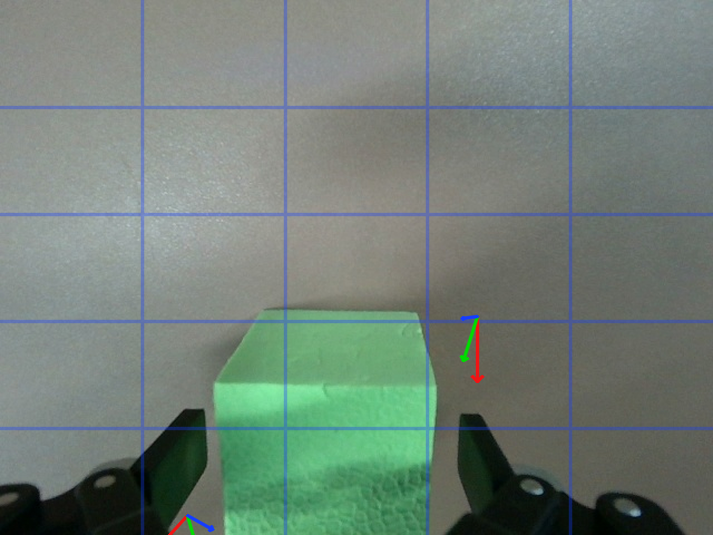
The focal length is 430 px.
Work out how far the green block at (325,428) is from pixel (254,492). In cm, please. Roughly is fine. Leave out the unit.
3
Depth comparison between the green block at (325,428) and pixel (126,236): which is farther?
pixel (126,236)
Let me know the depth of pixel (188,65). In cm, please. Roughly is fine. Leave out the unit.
15
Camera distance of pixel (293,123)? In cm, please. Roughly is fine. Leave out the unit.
15
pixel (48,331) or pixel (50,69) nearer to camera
pixel (50,69)
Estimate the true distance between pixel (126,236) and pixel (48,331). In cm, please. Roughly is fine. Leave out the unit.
5
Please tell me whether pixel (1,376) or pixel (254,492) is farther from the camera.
pixel (1,376)
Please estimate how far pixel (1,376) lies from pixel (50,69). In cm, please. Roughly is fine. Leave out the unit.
12
